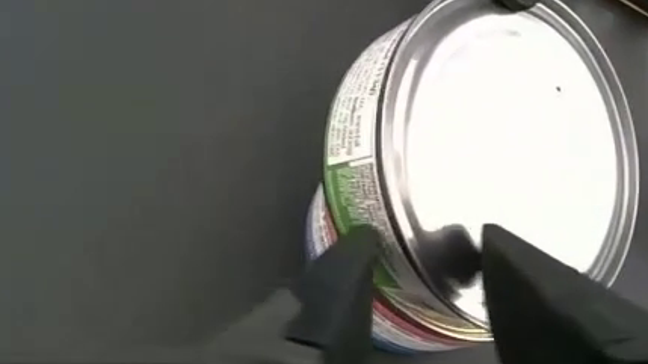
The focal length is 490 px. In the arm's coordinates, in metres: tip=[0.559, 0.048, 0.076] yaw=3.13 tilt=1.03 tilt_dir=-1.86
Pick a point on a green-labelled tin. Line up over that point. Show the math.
Green-labelled tin: pixel (509, 178)
Where the gripper would land: (422, 254)
Offset right in the image ≈ 0.021 m
Offset up in the image ≈ 0.019 m
Image right, in the arm's axes = (cos(yaw), sin(yaw)) = (cos(3.13), sin(3.13)) = (-1.000, 0.012)
Image up, in the arm's axes = (-sin(yaw), cos(yaw)) = (-0.012, -1.000)
Move = offset right * image right + offset up * image up = 0.021 * (-1.000, 0.012) + 0.019 * (-0.012, -1.000) = (-0.021, -0.019) m
New position = tip + move = (0.559, 0.048) + (-0.021, -0.019) = (0.538, 0.029) m
Length of the move = sqrt((-0.021)^2 + (-0.019)^2) = 0.028 m
Lined up before moving (within 0.02 m)? 0.028 >= 0.02, so no
